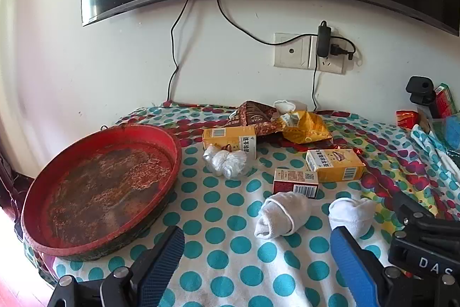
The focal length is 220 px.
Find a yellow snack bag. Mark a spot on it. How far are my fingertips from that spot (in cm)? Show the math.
Where the fingertips would meet: at (256, 222), depth ~ 13.1 cm
Yellow snack bag: at (302, 126), depth ~ 40.4 cm
Ahead = object depth - fingertip depth = 40.4 - 13.1 = 27.3 cm
Right of the fingertips ~ 8.8 cm
Down from the fingertips ~ -11.0 cm
Distance = sqrt(ahead**2 + right**2 + down**2) = sqrt(27.3**2 + 8.8**2 + (-11.0)**2) = 30.7 cm
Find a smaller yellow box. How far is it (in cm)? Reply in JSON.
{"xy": [333, 166], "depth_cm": 31.1}
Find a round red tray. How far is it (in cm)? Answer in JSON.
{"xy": [104, 190], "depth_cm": 29.4}
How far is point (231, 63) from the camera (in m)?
0.492
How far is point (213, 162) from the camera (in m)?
0.317
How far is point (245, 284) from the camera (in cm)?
19.6
